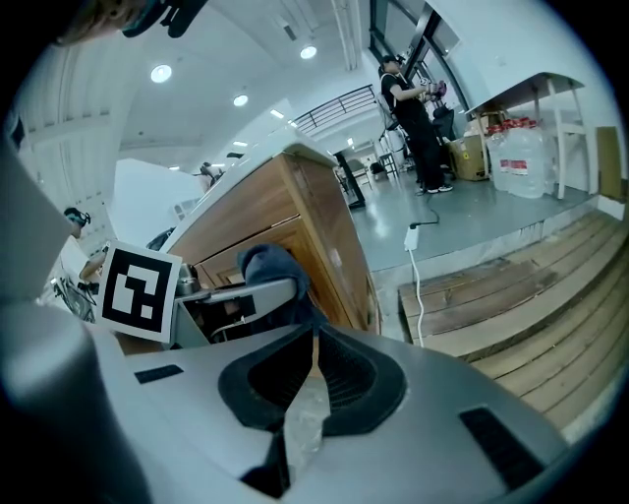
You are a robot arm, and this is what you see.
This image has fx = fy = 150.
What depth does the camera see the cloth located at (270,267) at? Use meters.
0.169 meters
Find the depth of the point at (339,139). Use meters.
4.543 meters
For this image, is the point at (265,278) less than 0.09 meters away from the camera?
No
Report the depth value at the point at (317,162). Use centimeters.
27.0 centimeters
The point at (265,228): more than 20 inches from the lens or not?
No
